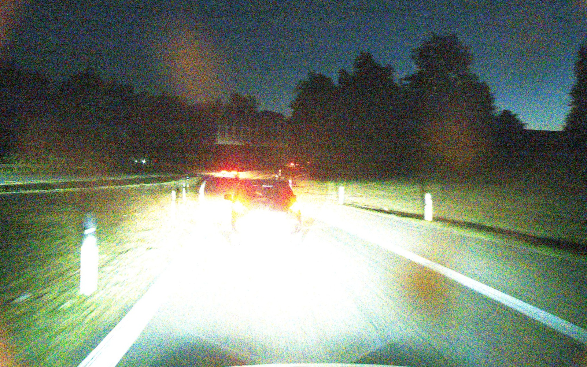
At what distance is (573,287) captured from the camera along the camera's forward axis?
704cm

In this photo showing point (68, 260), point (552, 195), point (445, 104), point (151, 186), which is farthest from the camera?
point (445, 104)

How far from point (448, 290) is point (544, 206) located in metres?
18.4

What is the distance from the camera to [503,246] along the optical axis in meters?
11.5

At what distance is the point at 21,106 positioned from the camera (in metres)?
77.1

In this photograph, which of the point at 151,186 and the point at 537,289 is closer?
the point at 537,289

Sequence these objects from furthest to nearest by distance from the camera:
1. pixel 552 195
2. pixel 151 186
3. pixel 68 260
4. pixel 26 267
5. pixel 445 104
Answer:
pixel 445 104, pixel 151 186, pixel 552 195, pixel 68 260, pixel 26 267

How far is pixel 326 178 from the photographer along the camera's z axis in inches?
2166

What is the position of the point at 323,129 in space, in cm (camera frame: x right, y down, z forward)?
(273, -525, 5347)

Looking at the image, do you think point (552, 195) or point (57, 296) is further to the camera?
point (552, 195)

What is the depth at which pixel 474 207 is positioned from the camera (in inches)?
1004

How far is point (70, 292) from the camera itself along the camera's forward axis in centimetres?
658

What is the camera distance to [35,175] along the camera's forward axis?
1820 inches

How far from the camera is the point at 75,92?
7949 centimetres

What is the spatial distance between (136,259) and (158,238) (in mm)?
3336

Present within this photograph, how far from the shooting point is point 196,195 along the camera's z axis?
107 feet

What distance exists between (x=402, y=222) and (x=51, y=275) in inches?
482

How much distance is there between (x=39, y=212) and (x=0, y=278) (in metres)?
13.8

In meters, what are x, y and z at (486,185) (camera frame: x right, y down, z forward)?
(12.47, 0.32, 32.63)

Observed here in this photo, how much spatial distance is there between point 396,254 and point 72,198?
74.7 ft

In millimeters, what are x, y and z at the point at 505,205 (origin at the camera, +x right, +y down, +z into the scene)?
(10333, 1179, 24569)

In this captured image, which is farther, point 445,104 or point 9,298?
point 445,104

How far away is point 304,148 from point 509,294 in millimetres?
51192
